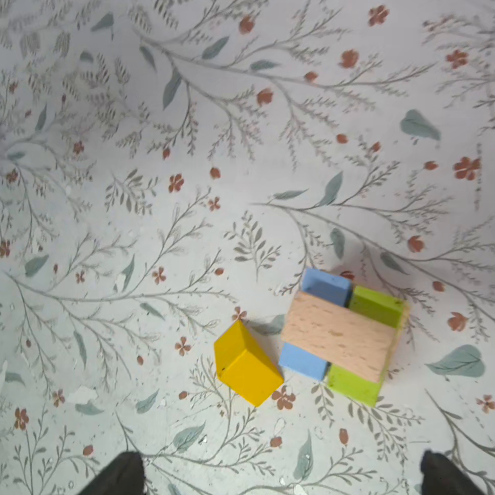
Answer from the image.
After a 90-degree clockwise rotation of the image, is the yellow block at (246, 369) positioned above or below the tan block at (325, 329)? -> Above.
After rotating the image 180 degrees, does the tan block at (325, 329) appear to the left of the yellow block at (246, 369)? -> Yes.
After a vertical flip (top swapped with bottom), which half of the image would the lime green block at (376, 305) be in, left or right? -> Right.
